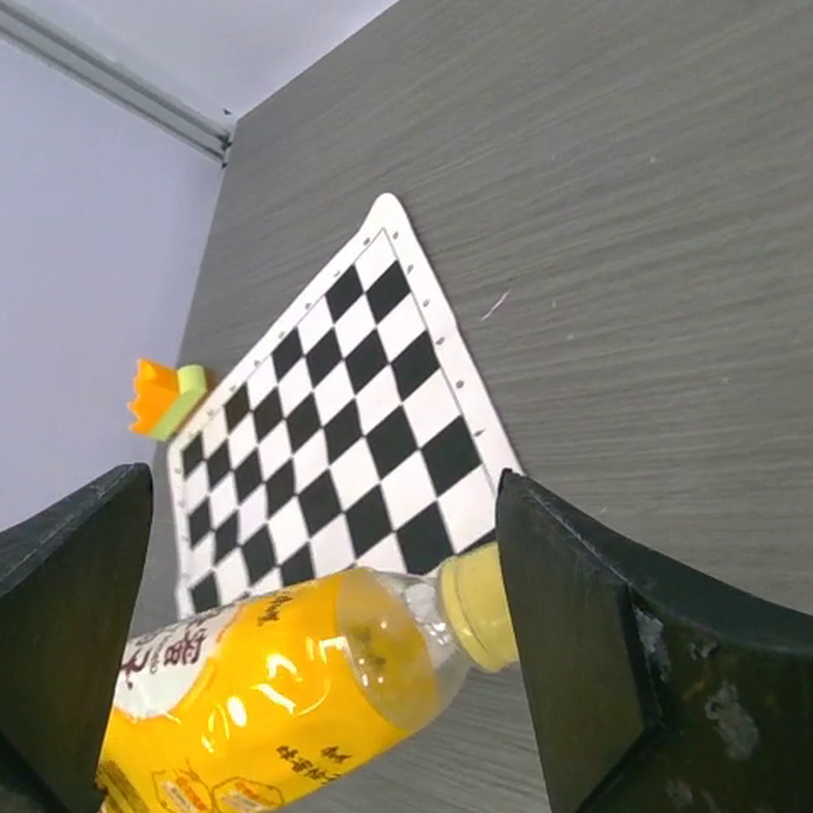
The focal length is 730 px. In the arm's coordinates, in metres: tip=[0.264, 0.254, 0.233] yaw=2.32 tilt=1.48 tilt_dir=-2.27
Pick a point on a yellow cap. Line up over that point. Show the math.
Yellow cap: at (481, 591)
Spot straight below the gripper: (785, 647)
Error right in the image ≈ -0.013 m
Error up in the image ≈ -0.006 m, ignoring height (the point only appears above the landing spot because of the viewpoint)
Image right, in the arm's axes = (cos(yaw), sin(yaw)) = (cos(2.32), sin(2.32)) = (-0.681, 0.732)
Image up, in the arm's axes = (-sin(yaw), cos(yaw)) = (-0.732, -0.681)
Move = error right × image right + error up × image up = -0.013 × (-0.681, 0.732) + (-0.006) × (-0.732, -0.681) = (0.013, -0.005) m
Goal = tip + move = (0.264, 0.254) + (0.013, -0.005) = (0.277, 0.249) m
Distance to move = √(0.013² + (-0.005)²) = 0.014 m
Lined up before moving (within 0.02 m)? 0.014 < 0.02, so yes
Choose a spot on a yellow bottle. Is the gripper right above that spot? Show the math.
Yellow bottle: at (278, 686)
Spot straight below the gripper: (785, 647)
Error right in the image ≈ -0.059 m
Error up in the image ≈ -0.027 m
Image right, in the arm's axes = (cos(yaw), sin(yaw)) = (cos(2.32), sin(2.32)) = (-0.681, 0.732)
Image up, in the arm's axes = (-sin(yaw), cos(yaw)) = (-0.732, -0.681)
Move = error right × image right + error up × image up = -0.059 × (-0.681, 0.732) + (-0.027) × (-0.732, -0.681) = (0.060, -0.025) m
Goal = tip + move = (0.264, 0.254) + (0.060, -0.025) = (0.324, 0.229) m
Distance to move = √(0.060² + (-0.025)²) = 0.065 m
Lined up (within 0.02 m)? 0.065 ≥ 0.02, so no
